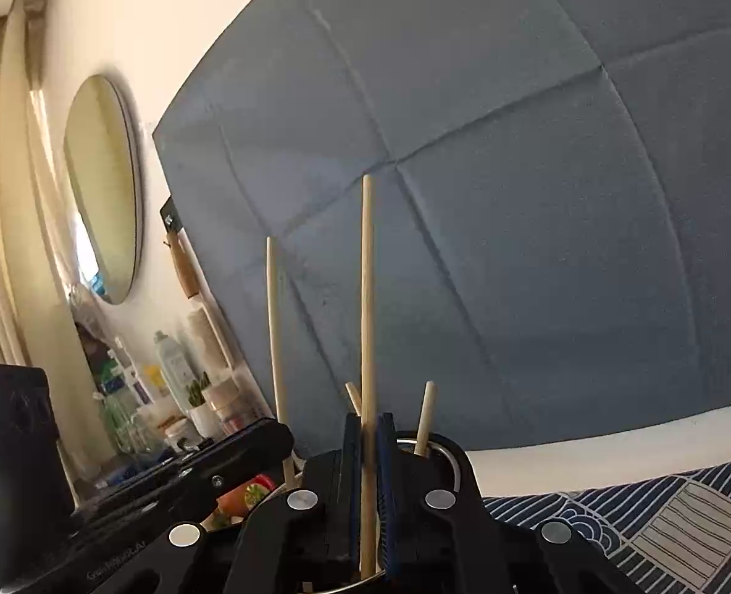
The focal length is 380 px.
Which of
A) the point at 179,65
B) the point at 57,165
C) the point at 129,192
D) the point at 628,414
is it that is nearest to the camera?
the point at 628,414

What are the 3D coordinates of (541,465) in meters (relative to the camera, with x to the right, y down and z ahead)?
(0.173, 0.161, 0.315)

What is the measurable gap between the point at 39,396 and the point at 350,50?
1.248ft

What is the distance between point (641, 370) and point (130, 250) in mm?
862

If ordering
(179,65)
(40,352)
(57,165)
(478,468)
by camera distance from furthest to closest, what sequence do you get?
1. (57,165)
2. (40,352)
3. (179,65)
4. (478,468)

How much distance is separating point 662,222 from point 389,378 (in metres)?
0.32

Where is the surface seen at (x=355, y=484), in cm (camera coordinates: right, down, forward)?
(-0.2, 4.5, 8.4)

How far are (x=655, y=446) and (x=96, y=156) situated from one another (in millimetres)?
1108

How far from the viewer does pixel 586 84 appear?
0.22 metres

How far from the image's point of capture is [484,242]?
0.31 meters

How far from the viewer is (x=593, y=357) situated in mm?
285

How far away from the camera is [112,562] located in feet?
0.25

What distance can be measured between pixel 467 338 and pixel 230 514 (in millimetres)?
296

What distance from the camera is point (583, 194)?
0.25 metres

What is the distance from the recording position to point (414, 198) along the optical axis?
33.5 cm

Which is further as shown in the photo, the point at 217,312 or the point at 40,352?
the point at 40,352

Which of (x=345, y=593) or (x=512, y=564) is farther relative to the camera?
(x=345, y=593)

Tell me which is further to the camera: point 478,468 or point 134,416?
point 134,416

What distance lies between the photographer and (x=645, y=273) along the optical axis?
0.786 ft

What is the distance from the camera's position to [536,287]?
0.30 meters

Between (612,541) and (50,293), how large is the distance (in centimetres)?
130.8

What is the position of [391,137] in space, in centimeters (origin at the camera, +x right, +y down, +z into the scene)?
(2.4, -14.8, 32.9)

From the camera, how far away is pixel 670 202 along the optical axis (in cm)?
21.2
